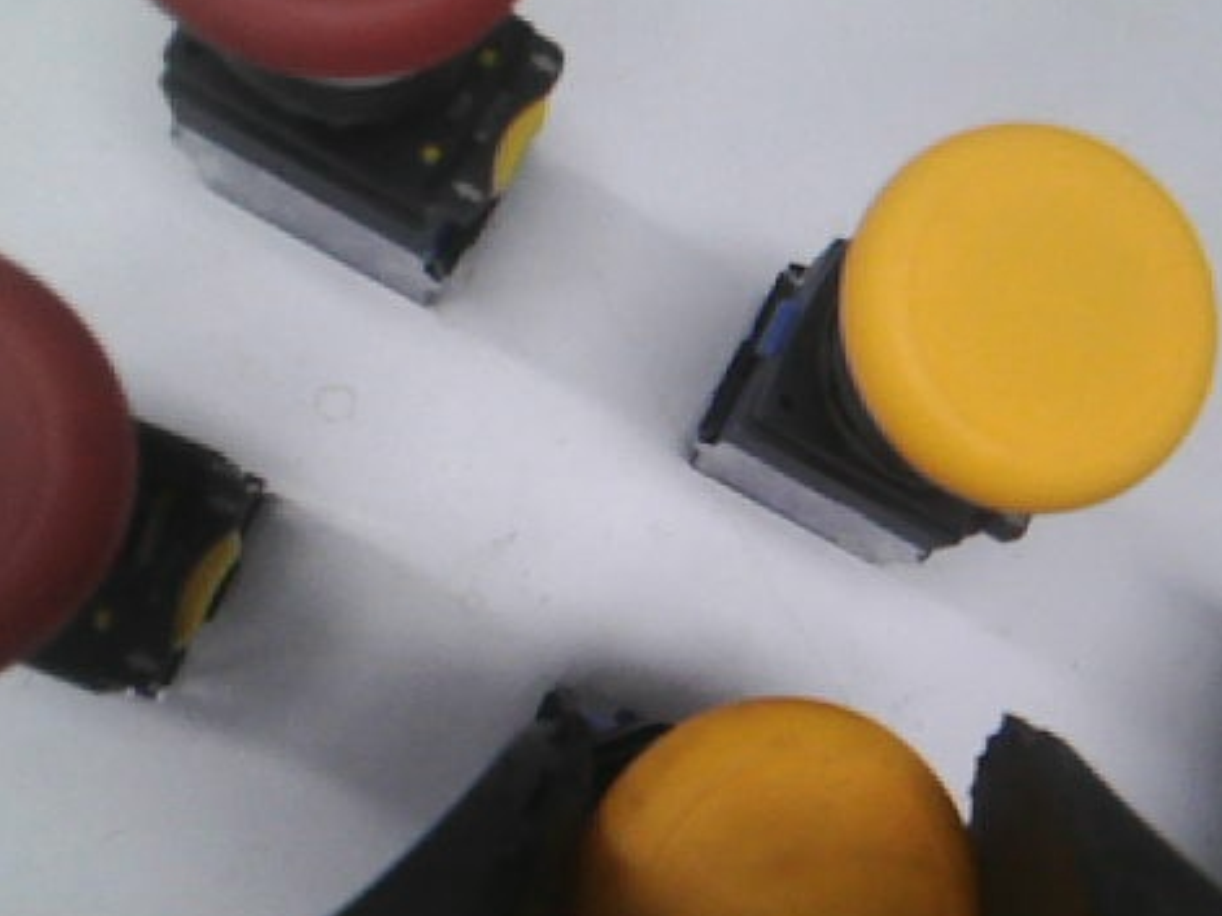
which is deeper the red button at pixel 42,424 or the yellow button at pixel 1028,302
The yellow button

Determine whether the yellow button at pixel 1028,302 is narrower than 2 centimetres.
No

